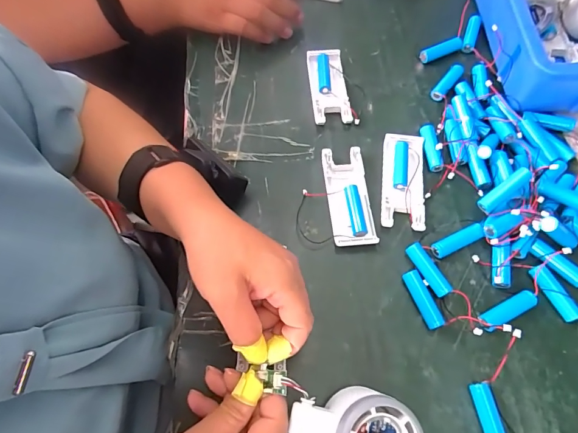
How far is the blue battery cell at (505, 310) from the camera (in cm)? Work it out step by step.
Edge pixels: (487, 322), (535, 294)
True size ≈ 4.7 cm
Apparent size = √((535 - 487)² + (322 - 294)²) = 56 px
Focal length ≈ 370 px
Depth = focal length × true size / apparent size = 370 × 4.7 / 56 = 31.1 cm
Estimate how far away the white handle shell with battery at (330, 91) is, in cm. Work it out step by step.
Edge pixels: (332, 49), (343, 123)
True size ≈ 8.5 cm
Apparent size = √((343 - 332)² + (123 - 49)²) = 75 px
Depth = focal length × true size / apparent size = 370 × 8.5 / 75 = 41.9 cm
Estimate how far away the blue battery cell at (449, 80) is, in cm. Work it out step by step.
Edge pixels: (462, 65), (432, 100)
True size ≈ 5.2 cm
Apparent size = √((462 - 432)² + (100 - 65)²) = 46 px
Depth = focal length × true size / apparent size = 370 × 5.2 / 46 = 41.8 cm
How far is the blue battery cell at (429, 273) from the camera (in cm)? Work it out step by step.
Edge pixels: (410, 245), (446, 295)
True size ≈ 5.4 cm
Apparent size = √((446 - 410)² + (295 - 245)²) = 62 px
Depth = focal length × true size / apparent size = 370 × 5.4 / 62 = 32.2 cm
